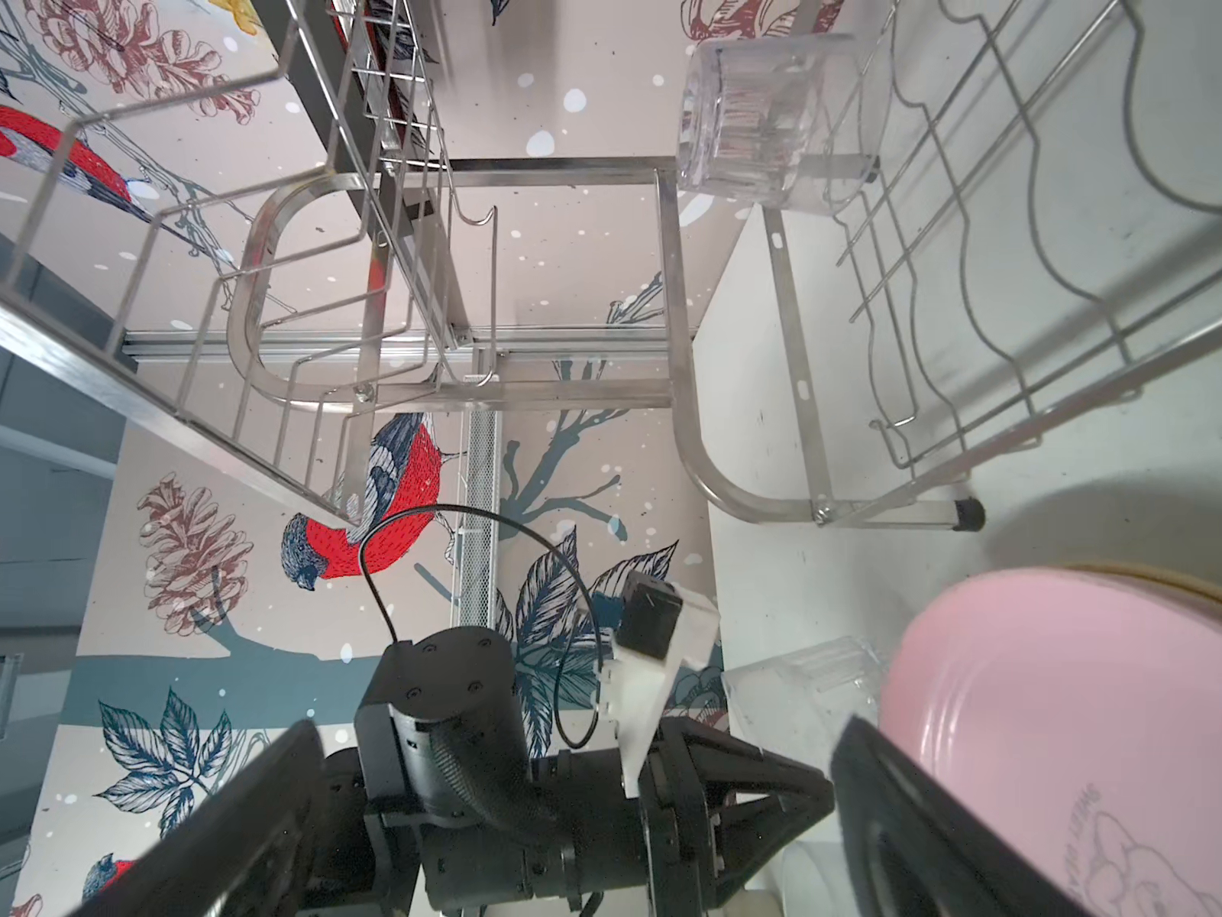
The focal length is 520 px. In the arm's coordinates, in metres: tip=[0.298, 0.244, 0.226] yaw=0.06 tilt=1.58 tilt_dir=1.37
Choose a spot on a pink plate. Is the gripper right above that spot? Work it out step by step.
Pink plate: pixel (1110, 720)
Spot straight below the gripper: right of the image
Offset right in the image ≈ -0.044 m
Offset up in the image ≈ 0.073 m
Image right, in the arm's axes = (cos(yaw), sin(yaw)) = (cos(0.06), sin(0.06)) = (0.998, 0.060)
Image up, in the arm's axes = (-sin(yaw), cos(yaw)) = (-0.060, 0.998)
Move = offset right · image right + offset up · image up = -0.044 · (0.998, 0.060) + 0.073 · (-0.060, 0.998) = (-0.048, 0.070) m
Goal = tip + move = (0.298, 0.244) + (-0.048, 0.070) = (0.250, 0.314) m
Distance to move = √((-0.048)² + 0.070²) = 0.085 m
Lined up (within 0.02 m)? 0.085 ≥ 0.02, so no
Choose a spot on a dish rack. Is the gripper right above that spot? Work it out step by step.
Dish rack: pixel (362, 84)
Spot straight below the gripper: right of the image
Offset right in the image ≈ 0.201 m, after correcting for the viewing angle (in raw pixels, the point is left of the landing spot)
Offset up in the image ≈ 0.268 m
Image right, in the arm's axes = (cos(yaw), sin(yaw)) = (cos(0.06), sin(0.06)) = (0.998, 0.060)
Image up, in the arm's axes = (-sin(yaw), cos(yaw)) = (-0.060, 0.998)
Move = offset right · image right + offset up · image up = 0.201 · (0.998, 0.060) + 0.268 · (-0.060, 0.998) = (0.185, 0.280) m
Goal = tip + move = (0.298, 0.244) + (0.185, 0.280) = (0.483, 0.524) m
Distance to move = √(0.185² + 0.280²) = 0.336 m
Lined up (within 0.02 m)? 0.336 ≥ 0.02, so no
